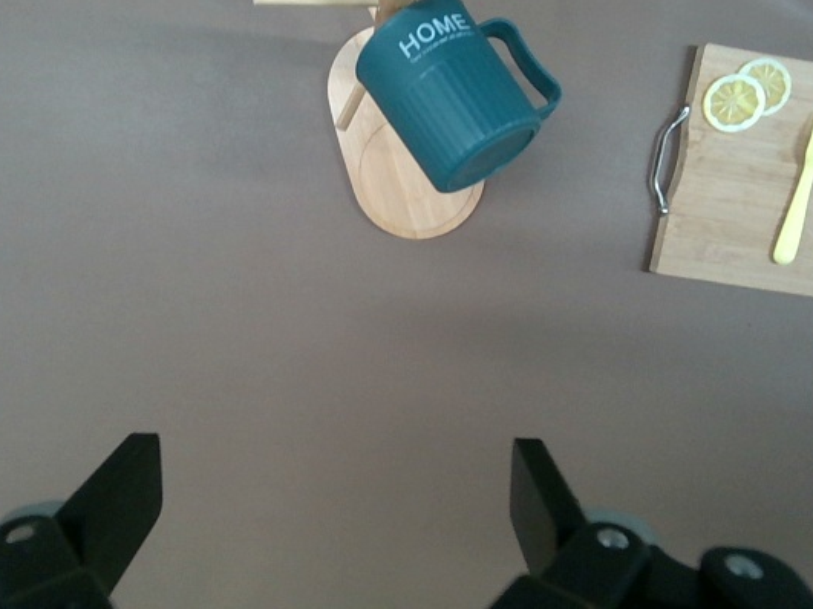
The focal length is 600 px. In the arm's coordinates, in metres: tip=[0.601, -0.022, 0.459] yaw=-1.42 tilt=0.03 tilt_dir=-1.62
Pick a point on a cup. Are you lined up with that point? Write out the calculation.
Cup: at (429, 66)
Spot straight below the gripper: (351, 266)
Gap right in the picture ≈ 0.050 m
Gap up in the picture ≈ 0.149 m
Picture right, in the arm's axes = (cos(yaw), sin(yaw)) = (cos(-1.42), sin(-1.42)) = (0.150, -0.989)
Picture up, in the arm's axes = (-sin(yaw), cos(yaw)) = (0.989, 0.150)
Move = gap right × picture right + gap up × picture up = 0.050 × (0.150, -0.989) + 0.149 × (0.989, 0.150) = (0.155, -0.027) m
New position = tip + move = (0.601, -0.022) + (0.155, -0.027) = (0.756, -0.049) m
Distance to move = √(0.155² + (-0.027)²) = 0.157 m
Lined up (within 0.02 m)? 0.157 ≥ 0.02, so no
